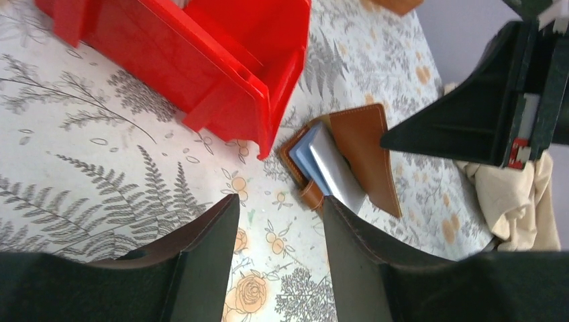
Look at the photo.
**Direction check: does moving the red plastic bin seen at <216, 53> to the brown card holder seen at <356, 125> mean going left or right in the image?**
Right.

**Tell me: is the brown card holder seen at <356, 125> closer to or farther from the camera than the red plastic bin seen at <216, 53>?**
Farther.

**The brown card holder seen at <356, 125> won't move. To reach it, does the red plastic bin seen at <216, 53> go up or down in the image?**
Down.

